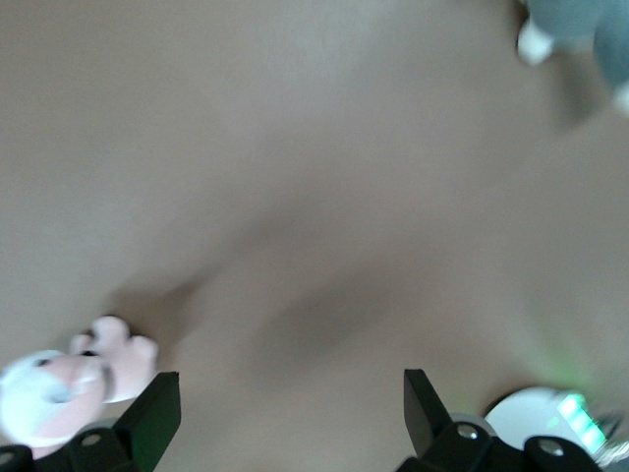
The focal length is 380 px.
Q: Is the toy closer to the image's right edge than to its left edge?
A: Yes
Q: Suppose a robot must pull the toy, not push it, so it ends up further off-centre in the image. Which side of the toy should the gripper hold, left or right?
A: Right
